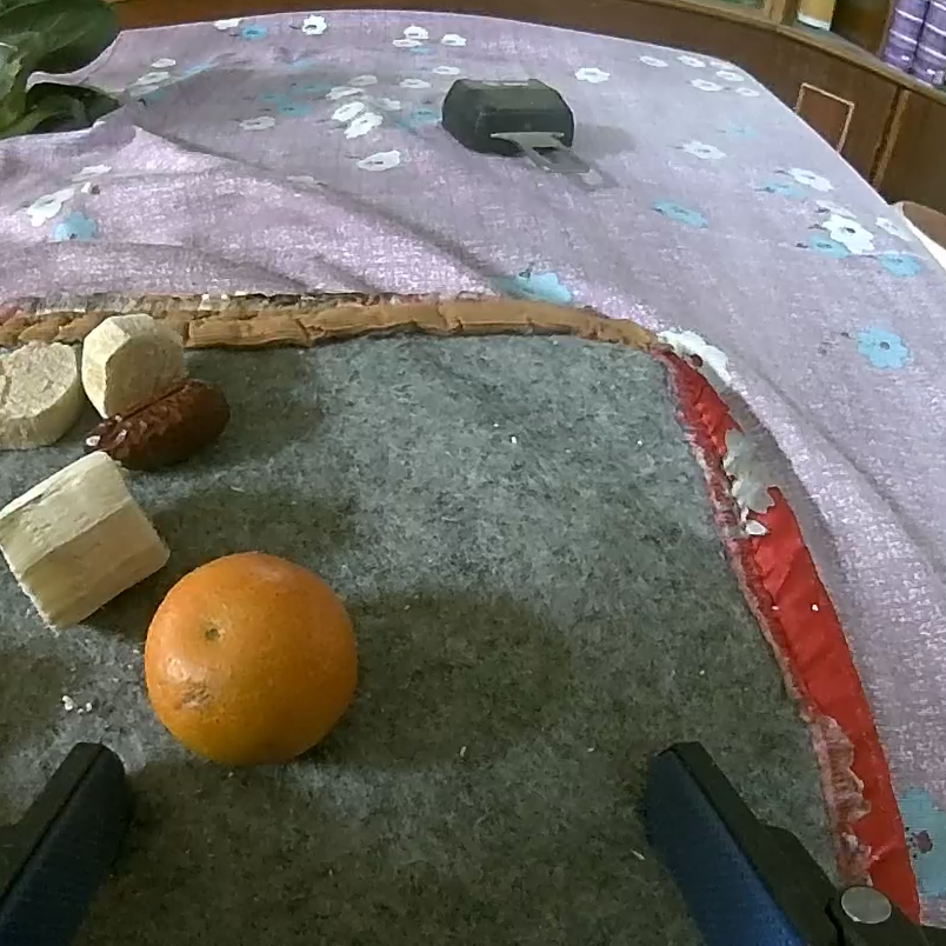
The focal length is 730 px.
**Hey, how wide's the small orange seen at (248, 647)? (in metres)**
~0.032 metres

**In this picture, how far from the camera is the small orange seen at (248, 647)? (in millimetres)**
~101 millimetres

